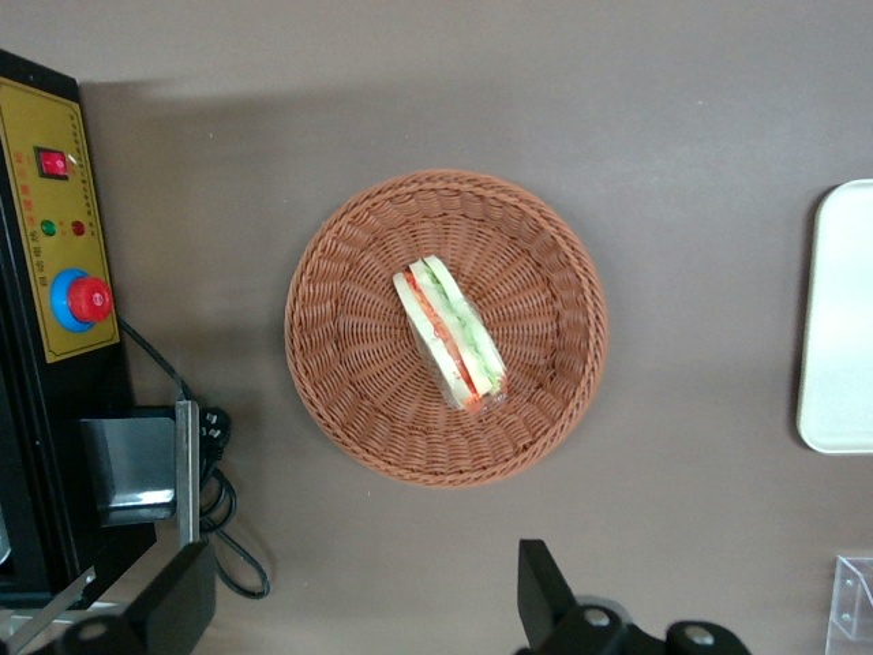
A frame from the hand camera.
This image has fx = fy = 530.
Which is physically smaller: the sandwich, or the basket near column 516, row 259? the sandwich
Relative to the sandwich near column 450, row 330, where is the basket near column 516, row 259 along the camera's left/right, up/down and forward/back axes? 6.4 cm to the right, 6.8 cm up, 5.9 cm forward
